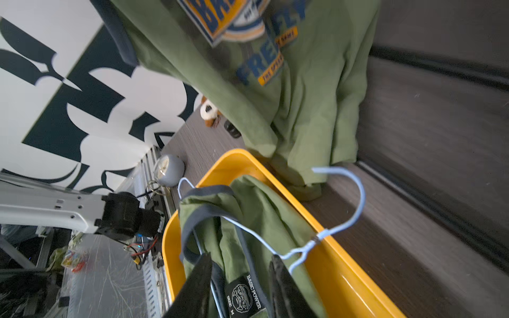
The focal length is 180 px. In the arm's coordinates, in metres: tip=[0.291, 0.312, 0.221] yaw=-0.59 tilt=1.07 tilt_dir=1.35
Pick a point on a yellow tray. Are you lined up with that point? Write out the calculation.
Yellow tray: at (352, 296)
Going straight down, the gripper lands at: (327, 263)
Gap right in the image ≈ 0.022 m
Gap up in the image ≈ -0.033 m
Image right, in the arm's axes = (cos(yaw), sin(yaw)) = (cos(-0.59), sin(-0.59)) = (0.831, -0.556)
Image up, in the arm's axes = (-sin(yaw), cos(yaw)) = (0.556, 0.831)
Move = gap right × image right + gap up × image up = 0.022 × (0.831, -0.556) + (-0.033) × (0.556, 0.831) = (0.000, -0.040) m
Goal = tip + move = (0.291, 0.312) + (0.000, -0.040) = (0.291, 0.272) m
Distance to move = √(0.000² + (-0.040)²) = 0.040 m
Lined up (within 0.02 m)? 0.040 ≥ 0.02, so no
